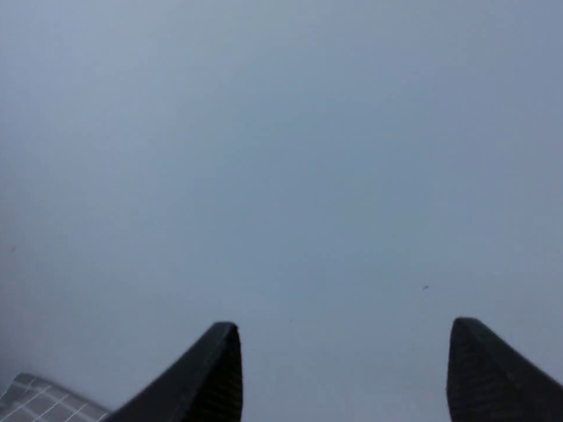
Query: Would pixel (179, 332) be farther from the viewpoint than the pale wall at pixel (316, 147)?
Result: Yes
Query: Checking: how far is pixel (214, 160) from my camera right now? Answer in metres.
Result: 0.595
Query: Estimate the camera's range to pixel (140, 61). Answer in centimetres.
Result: 58.8
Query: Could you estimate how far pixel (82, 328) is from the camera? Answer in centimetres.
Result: 90.7
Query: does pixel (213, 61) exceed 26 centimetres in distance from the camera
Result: Yes
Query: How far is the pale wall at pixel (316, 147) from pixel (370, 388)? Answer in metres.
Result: 0.296
